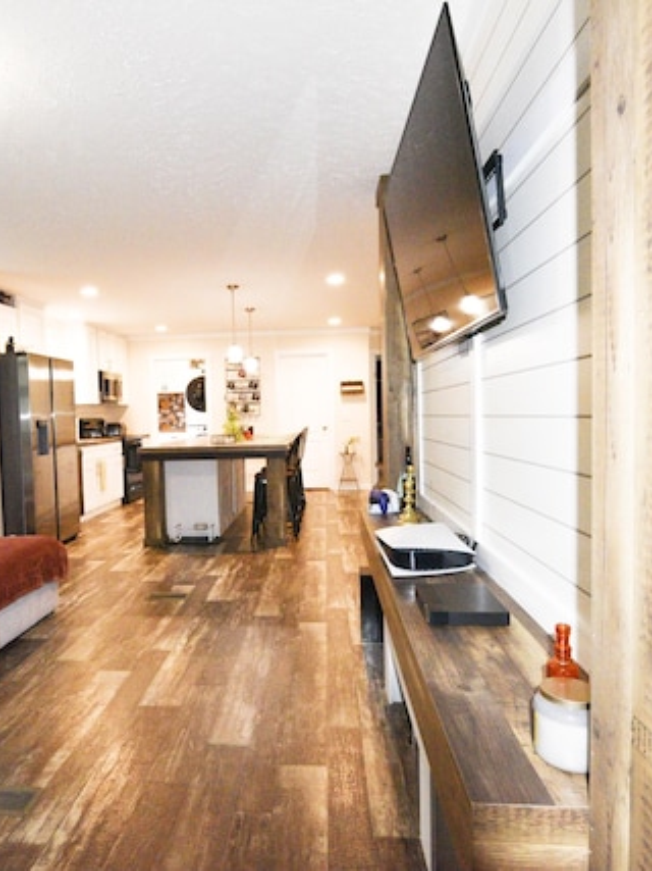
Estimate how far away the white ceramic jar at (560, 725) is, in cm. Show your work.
Endpoints: (560, 677), (560, 771)
Actual size: about 13.8 cm
Apparent size = 771 - 677 = 94 px
Focal length: about 580 px
Distance = focal length * actual size / apparent size = 580 * 13.8 / 94 = 85.1 cm
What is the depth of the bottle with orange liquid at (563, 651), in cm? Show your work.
Endpoints: (562, 622), (562, 678)
Actual size: about 9.0 cm
Apparent size = 678 - 622 = 56 px
Distance = focal length * actual size / apparent size = 580 * 9.0 / 56 = 93.2 cm
